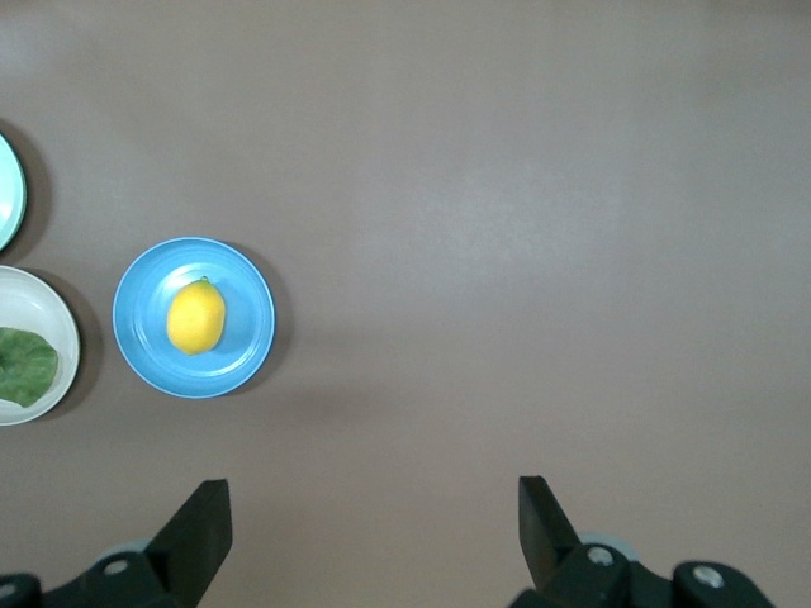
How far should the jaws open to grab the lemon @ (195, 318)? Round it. Approximately 8 centimetres
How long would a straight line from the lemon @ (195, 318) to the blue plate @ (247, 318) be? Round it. Approximately 7 centimetres
